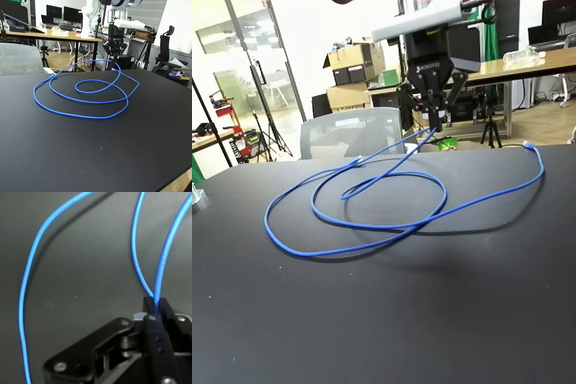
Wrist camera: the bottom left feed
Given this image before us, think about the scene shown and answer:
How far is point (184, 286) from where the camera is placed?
0.875 ft

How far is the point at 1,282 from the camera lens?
31.0 cm

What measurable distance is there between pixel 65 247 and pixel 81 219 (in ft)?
0.148

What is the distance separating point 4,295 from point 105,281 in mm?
155

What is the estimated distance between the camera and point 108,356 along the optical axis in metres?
0.106

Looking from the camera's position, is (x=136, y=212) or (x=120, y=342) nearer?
(x=120, y=342)

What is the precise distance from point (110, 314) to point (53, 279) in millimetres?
99

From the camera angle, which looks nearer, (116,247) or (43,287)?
(116,247)

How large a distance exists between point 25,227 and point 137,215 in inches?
6.11

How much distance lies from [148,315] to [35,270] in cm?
21.4

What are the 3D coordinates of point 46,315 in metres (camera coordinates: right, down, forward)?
(-0.074, 0.042, 0.310)

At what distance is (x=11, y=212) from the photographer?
0.285 metres

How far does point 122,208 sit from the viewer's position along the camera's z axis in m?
0.258

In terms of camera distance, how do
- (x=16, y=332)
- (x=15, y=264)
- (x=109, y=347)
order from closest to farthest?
(x=109, y=347) < (x=15, y=264) < (x=16, y=332)

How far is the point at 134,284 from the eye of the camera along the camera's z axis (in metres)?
0.278

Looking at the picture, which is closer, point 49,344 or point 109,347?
point 109,347

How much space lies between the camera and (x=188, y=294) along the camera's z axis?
268 mm

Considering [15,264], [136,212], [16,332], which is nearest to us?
[136,212]

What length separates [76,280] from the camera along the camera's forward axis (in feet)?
0.952

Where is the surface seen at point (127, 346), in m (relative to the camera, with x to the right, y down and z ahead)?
(0.020, 0.036, 0.120)

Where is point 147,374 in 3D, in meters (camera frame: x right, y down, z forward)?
(0.022, 0.037, 0.081)

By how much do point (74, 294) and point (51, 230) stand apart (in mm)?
95

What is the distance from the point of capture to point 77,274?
0.946 ft
